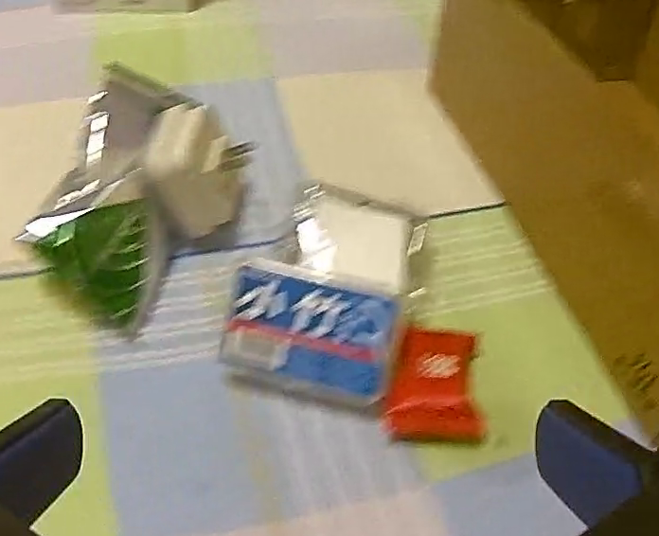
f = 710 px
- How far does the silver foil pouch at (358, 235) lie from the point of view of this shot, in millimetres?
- about 381 mm
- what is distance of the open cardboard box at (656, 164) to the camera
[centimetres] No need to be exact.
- about 30 cm
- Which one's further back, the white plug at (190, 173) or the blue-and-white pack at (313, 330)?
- the white plug
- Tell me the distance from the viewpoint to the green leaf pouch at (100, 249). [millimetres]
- about 358 mm
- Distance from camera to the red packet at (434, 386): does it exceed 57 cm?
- nope
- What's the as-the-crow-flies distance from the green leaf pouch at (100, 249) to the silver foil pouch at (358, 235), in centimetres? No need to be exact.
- about 14 cm
